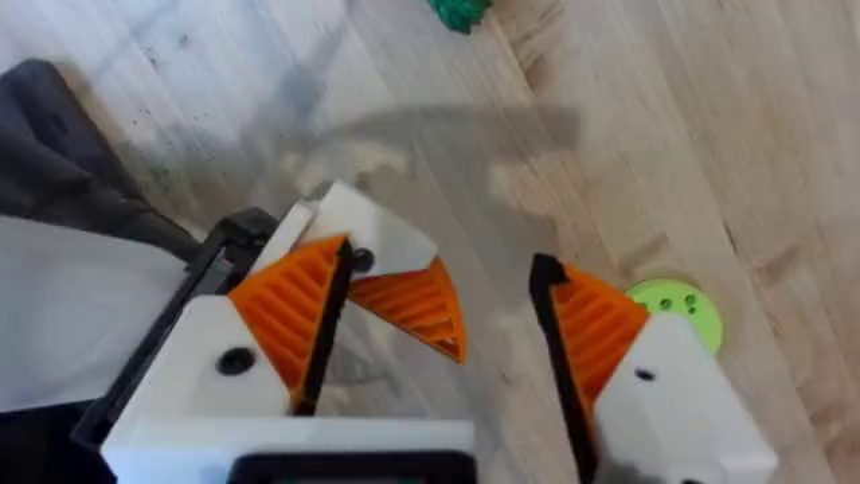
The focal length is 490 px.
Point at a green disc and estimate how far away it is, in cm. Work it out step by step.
Location: (664, 295)
Opposite edges: (644, 281), (721, 332)
Span in pixels = sqrt((721 - 644)^2 + (332 - 281)^2) = 92 px
True span: about 7.1 cm
Depth = focal length * true span / span in pixels = 490 * 7.1 / 92 = 37.8 cm
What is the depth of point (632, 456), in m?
0.094
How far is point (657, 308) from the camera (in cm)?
37.7
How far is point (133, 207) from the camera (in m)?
0.204
